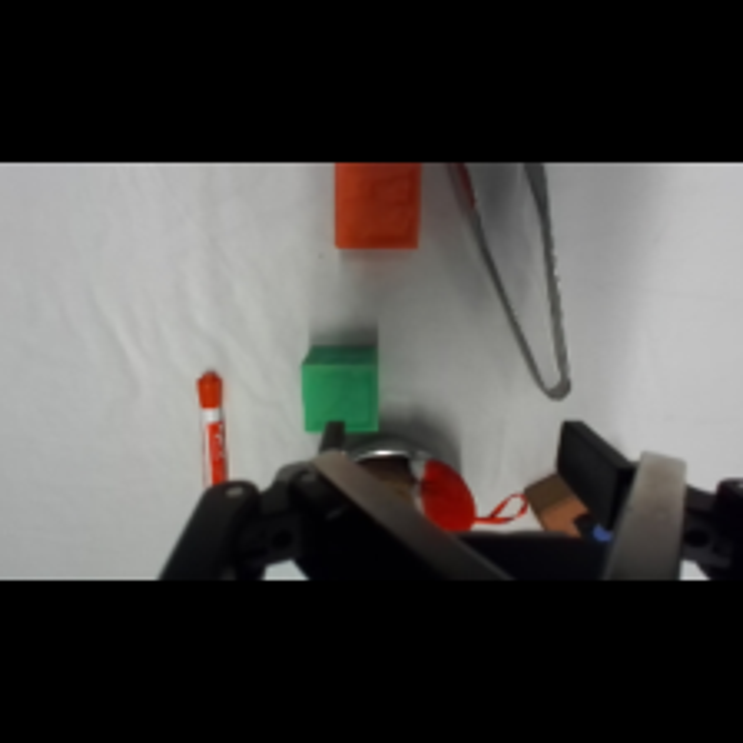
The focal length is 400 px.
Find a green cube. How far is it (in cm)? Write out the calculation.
Pixel: (339, 386)
Edges: (303, 389), (376, 389)
Apparent size = 376 - 303 = 73 px
True size ≈ 5.4 cm
Depth = focal length * true size / apparent size = 400 * 5.4 / 73 = 29.6 cm
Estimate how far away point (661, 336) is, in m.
0.338
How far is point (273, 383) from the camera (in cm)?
34.9
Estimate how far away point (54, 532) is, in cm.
39.3
